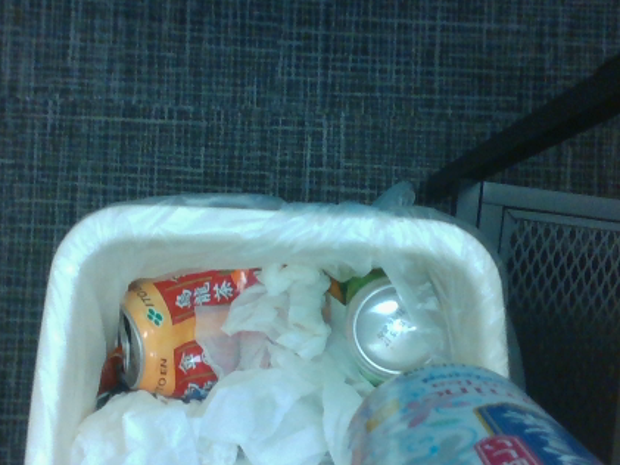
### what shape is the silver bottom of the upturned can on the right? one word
Round

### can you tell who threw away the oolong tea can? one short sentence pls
No, the photo can't show who threw it away.

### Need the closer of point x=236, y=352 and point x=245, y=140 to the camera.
point x=236, y=352

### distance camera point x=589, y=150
about 784 millimetres

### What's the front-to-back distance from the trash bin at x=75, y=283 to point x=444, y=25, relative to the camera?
about 357 millimetres

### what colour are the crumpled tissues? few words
White

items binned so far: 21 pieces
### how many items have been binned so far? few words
21 pieces

